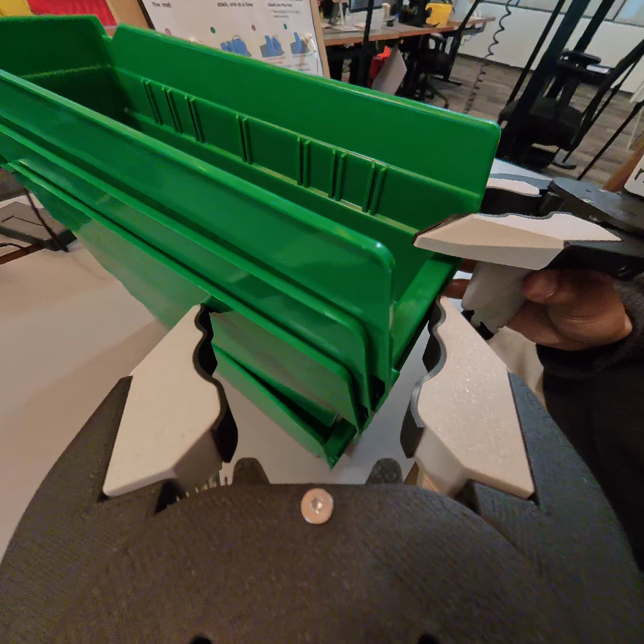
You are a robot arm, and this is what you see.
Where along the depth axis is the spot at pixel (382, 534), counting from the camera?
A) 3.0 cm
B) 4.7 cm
B
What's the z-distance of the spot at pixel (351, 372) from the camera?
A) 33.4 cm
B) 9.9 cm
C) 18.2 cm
B
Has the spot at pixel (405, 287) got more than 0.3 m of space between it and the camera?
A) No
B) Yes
A
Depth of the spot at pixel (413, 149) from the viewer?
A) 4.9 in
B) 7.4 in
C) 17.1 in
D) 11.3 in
A
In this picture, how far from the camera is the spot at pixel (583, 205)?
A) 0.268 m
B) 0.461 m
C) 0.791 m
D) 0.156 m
D
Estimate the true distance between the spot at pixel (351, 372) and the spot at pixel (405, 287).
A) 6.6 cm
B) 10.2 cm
B
